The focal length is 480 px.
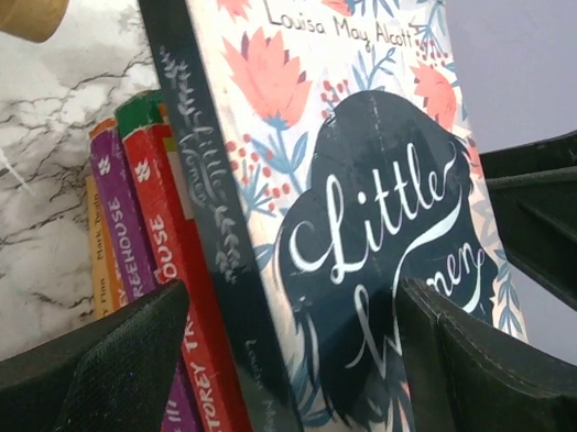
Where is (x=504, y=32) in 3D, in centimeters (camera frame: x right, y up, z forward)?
(29.0, 24.6, 62.7)

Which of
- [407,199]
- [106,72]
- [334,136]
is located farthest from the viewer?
[106,72]

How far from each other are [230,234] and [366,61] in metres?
0.08

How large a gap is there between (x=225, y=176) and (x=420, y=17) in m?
0.12

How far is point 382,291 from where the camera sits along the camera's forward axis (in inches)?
5.76

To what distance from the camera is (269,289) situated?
118 millimetres

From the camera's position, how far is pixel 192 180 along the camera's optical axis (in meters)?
0.13

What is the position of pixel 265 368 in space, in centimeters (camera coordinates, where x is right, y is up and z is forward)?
(-0.6, -3.9, 12.2)

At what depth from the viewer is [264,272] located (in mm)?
118

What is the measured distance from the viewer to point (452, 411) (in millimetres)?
89

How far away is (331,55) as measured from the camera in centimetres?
15.1

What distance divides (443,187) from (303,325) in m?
0.09

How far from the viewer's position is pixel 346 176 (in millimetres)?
145

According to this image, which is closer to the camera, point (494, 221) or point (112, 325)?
point (112, 325)

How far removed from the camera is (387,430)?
136 millimetres

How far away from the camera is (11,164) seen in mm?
222

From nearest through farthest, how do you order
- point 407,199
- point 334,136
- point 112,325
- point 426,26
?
point 112,325 → point 334,136 → point 407,199 → point 426,26

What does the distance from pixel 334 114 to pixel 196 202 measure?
0.166 ft

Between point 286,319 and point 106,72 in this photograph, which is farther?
point 106,72

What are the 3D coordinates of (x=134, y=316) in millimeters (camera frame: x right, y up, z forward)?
(-34, -23, 108)

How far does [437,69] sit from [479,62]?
524mm

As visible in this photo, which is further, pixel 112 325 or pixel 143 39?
pixel 143 39

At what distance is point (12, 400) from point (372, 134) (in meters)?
0.13
